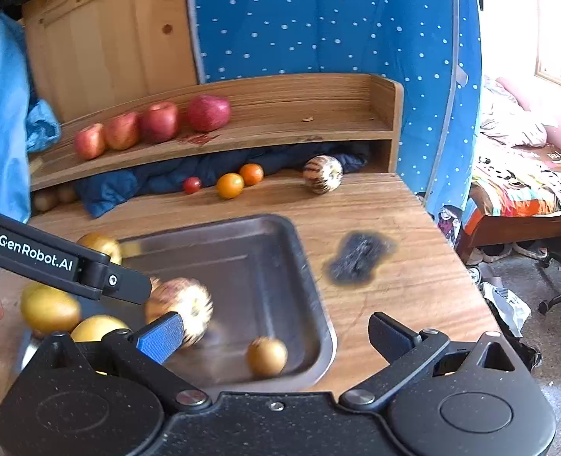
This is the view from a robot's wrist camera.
Operator: Does the spot at (190, 154) lie beyond 20 cm of the camera?
a: Yes
b: No
Robot: a: Yes
Operator: Which of the spot at (37, 309) and the spot at (498, 146) is at the greater distance from the camera?
a: the spot at (498, 146)
b: the spot at (37, 309)
Robot: a: the spot at (498, 146)
Operator: In three-dimensional space, how far apart are the spot at (495, 113) and the spot at (181, 357)?
a: 1027.9 cm
b: 244.0 cm
c: 500.8 cm
Robot: b: 244.0 cm
Operator: Which one is closer to the lens, the spot at (299, 195) or the spot at (181, 357), in this image?
a: the spot at (299, 195)
b: the spot at (181, 357)
Robot: b: the spot at (181, 357)
Operator: Of the spot at (486, 165) and the spot at (495, 113), which one is farther from the camera?
a: the spot at (495, 113)
b: the spot at (486, 165)
Robot: a: the spot at (495, 113)
Operator: Estimate the real-world distance between the spot at (498, 146) and the spot at (37, 309).
a: 199.6 cm
b: 386.1 cm
Robot: a: 199.6 cm
